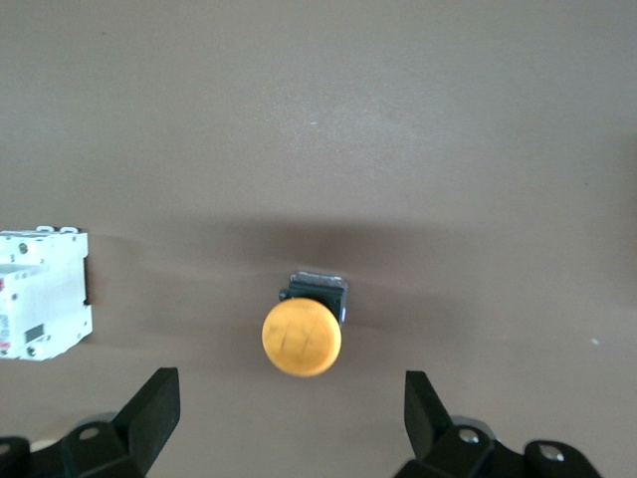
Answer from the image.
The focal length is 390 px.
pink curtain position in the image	Not in this picture
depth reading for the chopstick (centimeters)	Not in this picture
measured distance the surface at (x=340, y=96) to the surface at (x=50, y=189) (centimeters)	20.8
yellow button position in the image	(x=302, y=338)
